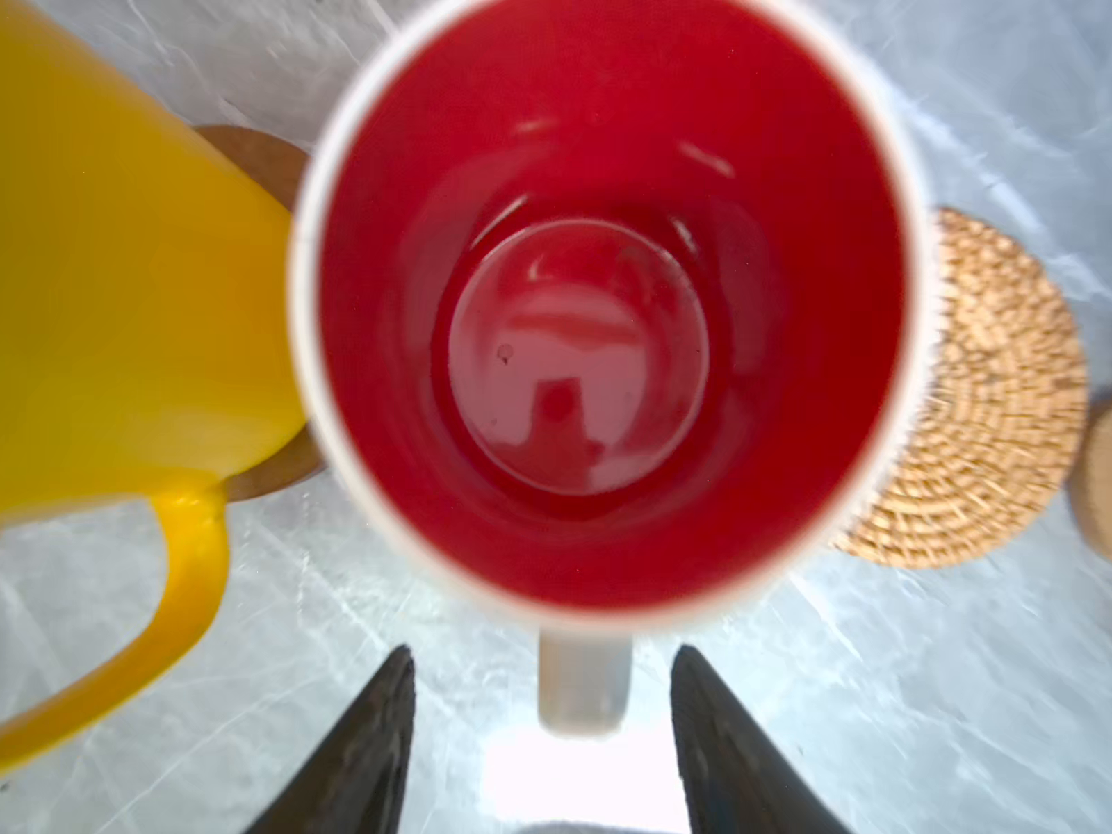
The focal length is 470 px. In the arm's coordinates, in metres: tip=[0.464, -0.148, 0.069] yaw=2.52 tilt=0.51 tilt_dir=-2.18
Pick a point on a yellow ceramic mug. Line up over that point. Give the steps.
Yellow ceramic mug: pixel (75, 289)
Spot straight below the gripper: (540, 583)
Gap right in the image ≈ -0.058 m
Gap up in the image ≈ 0.063 m
Image right, in the arm's axes = (cos(yaw), sin(yaw)) = (cos(2.52), sin(2.52)) = (-0.813, 0.582)
Image up, in the arm's axes = (-sin(yaw), cos(yaw)) = (-0.582, -0.813)
Move = gap right × image right + gap up × image up = -0.058 × (-0.813, 0.582) + 0.063 × (-0.582, -0.813) = (0.010, -0.085) m
New position = tip + move = (0.464, -0.148) + (0.010, -0.085) = (0.474, -0.233) m
Distance to move = √(0.010² + (-0.085)²) = 0.086 m
Lined up before moving (within 0.02 m)? 0.086 ≥ 0.02, so no
